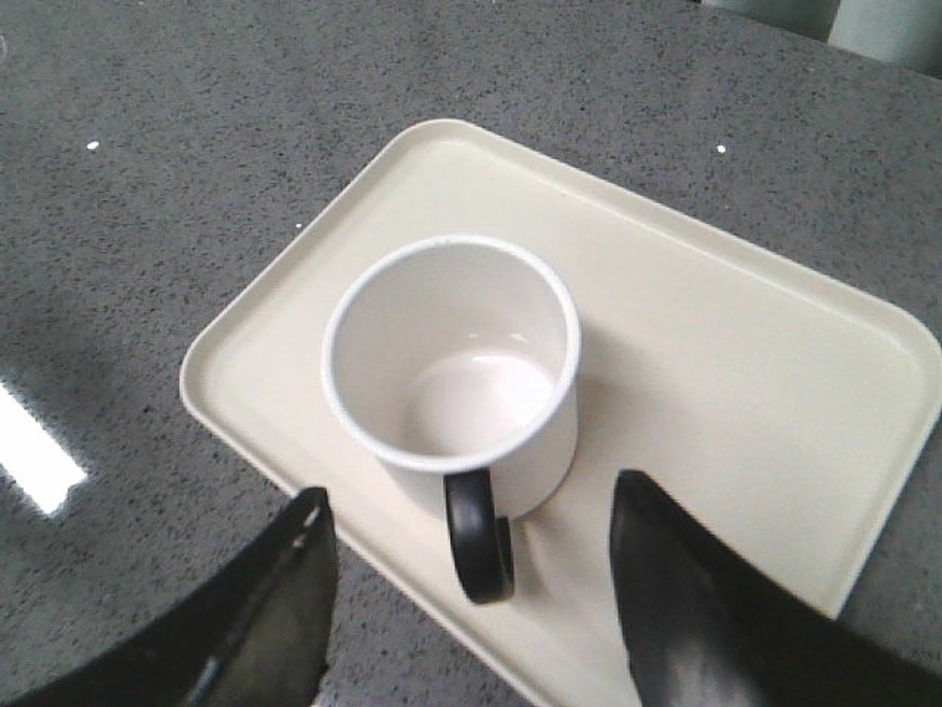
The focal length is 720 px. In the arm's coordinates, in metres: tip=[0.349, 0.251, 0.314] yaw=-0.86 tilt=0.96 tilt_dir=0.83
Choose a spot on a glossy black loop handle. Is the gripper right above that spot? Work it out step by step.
Glossy black loop handle: pixel (482, 551)
Going straight down, the gripper lands at: (571, 700)
Offset right in the picture ≈ -0.021 m
Offset up in the picture ≈ 0.035 m
Picture right, in the arm's axes = (cos(yaw), sin(yaw)) = (cos(-0.86), sin(-0.86)) = (0.652, -0.758)
Picture up, in the arm's axes = (-sin(yaw), cos(yaw)) = (0.758, 0.652)
Move = offset right × picture right + offset up × picture up = -0.021 × (0.652, -0.758) + 0.035 × (0.758, 0.652) = (0.013, 0.039) m
Goal = tip + move = (0.349, 0.251) + (0.013, 0.039) = (0.362, 0.290) m
Distance to move = √(0.013² + 0.039²) = 0.041 m
Lined up (within 0.02 m)? 0.041 ≥ 0.02, so no
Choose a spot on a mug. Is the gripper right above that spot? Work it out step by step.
Mug: pixel (449, 360)
Going straight down, the gripper lands at: (571, 700)
Offset right in the picture ≈ -0.044 m
Offset up in the picture ≈ 0.148 m
Picture right, in the arm's axes = (cos(yaw), sin(yaw)) = (cos(-0.86), sin(-0.86)) = (0.652, -0.758)
Picture up, in the arm's axes = (-sin(yaw), cos(yaw)) = (0.758, 0.652)
Move = offset right × picture right + offset up × picture up = -0.044 × (0.652, -0.758) + 0.148 × (0.758, 0.652) = (0.083, 0.130) m
Goal = tip + move = (0.349, 0.251) + (0.083, 0.130) = (0.432, 0.381) m
Distance to move = √(0.083² + 0.130²) = 0.154 m
Lined up (within 0.02 m)? 0.154 ≥ 0.02, so no
